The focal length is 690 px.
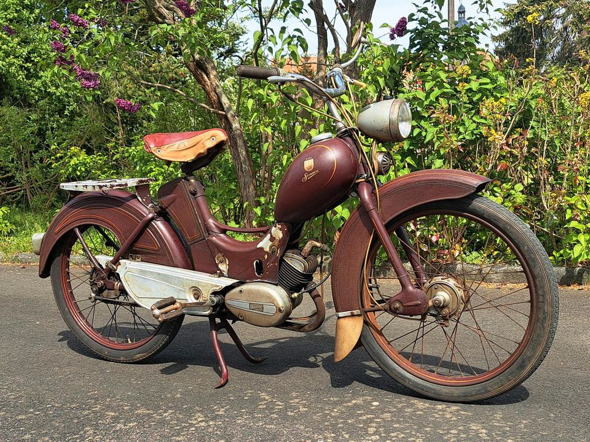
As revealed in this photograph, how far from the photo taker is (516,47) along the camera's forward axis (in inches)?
1082

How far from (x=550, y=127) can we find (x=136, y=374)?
4325 millimetres

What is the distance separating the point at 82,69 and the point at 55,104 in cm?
300

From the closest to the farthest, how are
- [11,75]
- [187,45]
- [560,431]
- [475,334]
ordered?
[560,431] < [475,334] < [187,45] < [11,75]

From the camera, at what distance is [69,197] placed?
423cm

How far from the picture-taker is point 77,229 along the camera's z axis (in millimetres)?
4086

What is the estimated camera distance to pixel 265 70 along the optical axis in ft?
11.3

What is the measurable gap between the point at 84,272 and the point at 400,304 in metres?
4.15

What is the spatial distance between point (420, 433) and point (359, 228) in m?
1.02

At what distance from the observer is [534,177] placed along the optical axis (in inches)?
244

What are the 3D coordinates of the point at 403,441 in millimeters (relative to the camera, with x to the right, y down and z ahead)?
(454, 922, 2879)

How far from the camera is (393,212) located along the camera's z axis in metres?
3.32

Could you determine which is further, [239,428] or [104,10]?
[104,10]

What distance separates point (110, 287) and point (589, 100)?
430 cm

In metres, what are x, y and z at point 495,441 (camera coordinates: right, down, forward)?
(0.83, 0.92, 2.85)

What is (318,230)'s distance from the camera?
614 cm

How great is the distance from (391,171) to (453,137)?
2.11 ft

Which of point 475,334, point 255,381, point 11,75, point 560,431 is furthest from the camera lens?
point 11,75

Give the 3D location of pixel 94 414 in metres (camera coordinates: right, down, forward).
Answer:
(-0.94, 0.91, 3.23)

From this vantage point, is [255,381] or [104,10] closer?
[255,381]

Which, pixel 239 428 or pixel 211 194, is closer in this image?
pixel 239 428

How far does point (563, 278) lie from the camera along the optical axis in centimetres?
574

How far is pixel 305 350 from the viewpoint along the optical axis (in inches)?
165
